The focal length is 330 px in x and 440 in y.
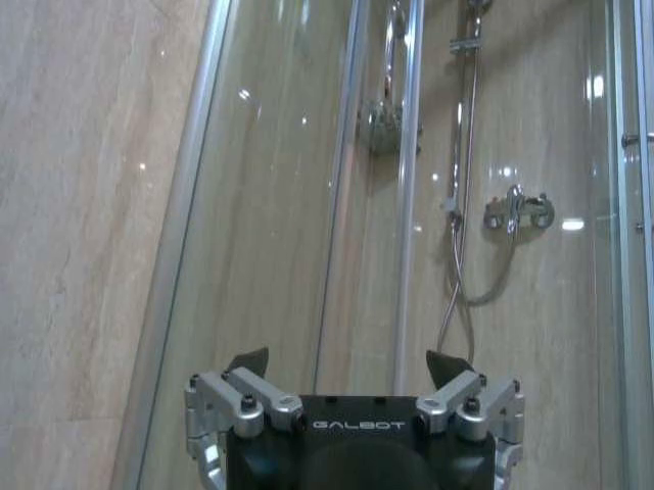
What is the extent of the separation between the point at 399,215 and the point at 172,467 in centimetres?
51.5

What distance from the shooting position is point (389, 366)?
0.455m

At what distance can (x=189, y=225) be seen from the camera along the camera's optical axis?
0.696 metres

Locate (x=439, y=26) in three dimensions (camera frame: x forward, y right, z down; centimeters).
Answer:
(144.5, 47.1, -72.6)

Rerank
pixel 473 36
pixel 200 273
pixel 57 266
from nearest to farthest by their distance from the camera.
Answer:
pixel 57 266 < pixel 200 273 < pixel 473 36

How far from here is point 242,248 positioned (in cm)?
82.7

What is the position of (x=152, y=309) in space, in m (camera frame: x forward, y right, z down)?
(0.659, -0.355, 0.092)

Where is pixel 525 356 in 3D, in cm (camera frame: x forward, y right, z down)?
(105.8, 61.9, 26.0)

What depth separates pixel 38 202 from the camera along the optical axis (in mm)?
527

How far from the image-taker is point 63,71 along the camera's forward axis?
0.557 meters

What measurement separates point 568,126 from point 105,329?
4.576ft

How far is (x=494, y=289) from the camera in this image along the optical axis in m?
1.149

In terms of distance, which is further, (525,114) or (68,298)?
(525,114)

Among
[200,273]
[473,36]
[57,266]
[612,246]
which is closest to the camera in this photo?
[57,266]

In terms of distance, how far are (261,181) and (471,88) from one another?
0.930m

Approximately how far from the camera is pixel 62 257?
1.809ft

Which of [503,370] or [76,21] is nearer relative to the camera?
[76,21]

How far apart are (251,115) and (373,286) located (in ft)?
2.365

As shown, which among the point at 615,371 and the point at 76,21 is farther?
the point at 615,371

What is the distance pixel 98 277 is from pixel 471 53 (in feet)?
4.463

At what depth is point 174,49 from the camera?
2.367ft

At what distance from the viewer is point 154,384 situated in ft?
2.064

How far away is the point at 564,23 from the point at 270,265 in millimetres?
1197
